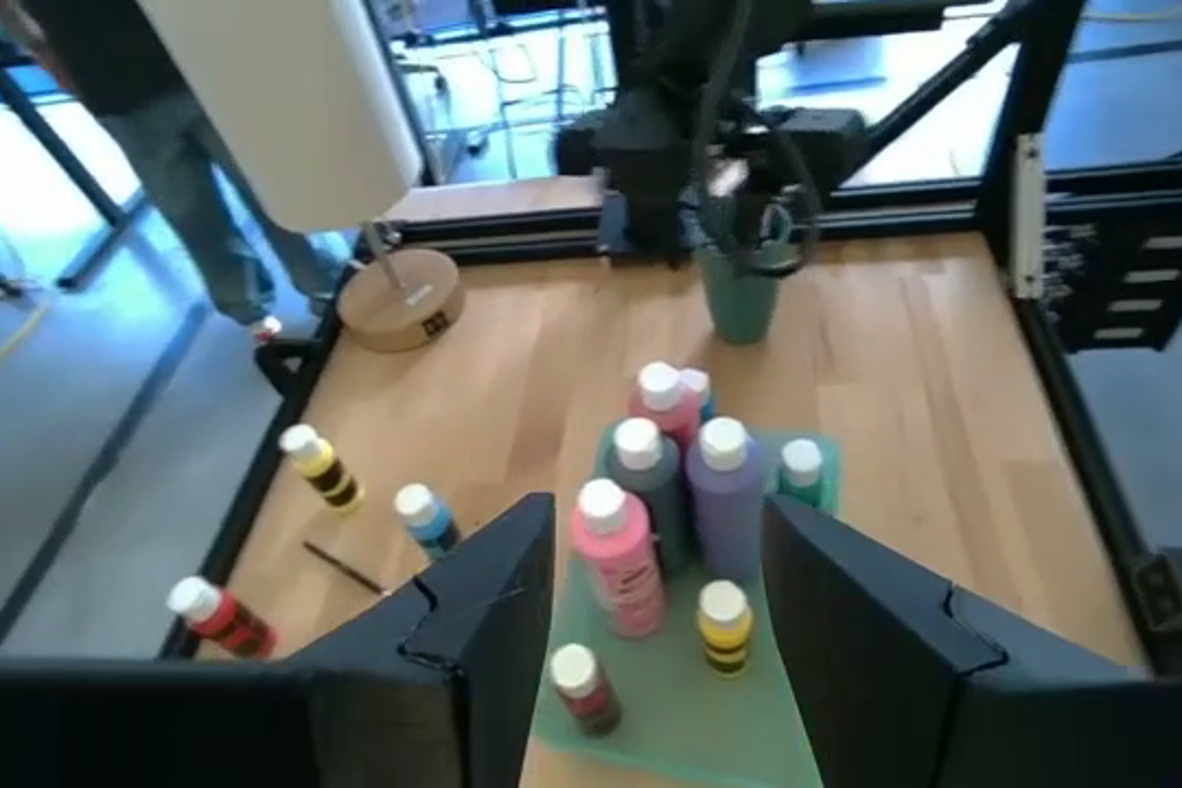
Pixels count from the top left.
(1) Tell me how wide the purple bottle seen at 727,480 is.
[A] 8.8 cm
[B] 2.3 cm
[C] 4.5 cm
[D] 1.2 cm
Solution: [C]
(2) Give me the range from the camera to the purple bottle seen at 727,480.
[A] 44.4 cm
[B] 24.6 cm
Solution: [A]
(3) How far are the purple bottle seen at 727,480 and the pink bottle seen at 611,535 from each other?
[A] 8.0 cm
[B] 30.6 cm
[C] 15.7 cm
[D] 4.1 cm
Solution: [A]
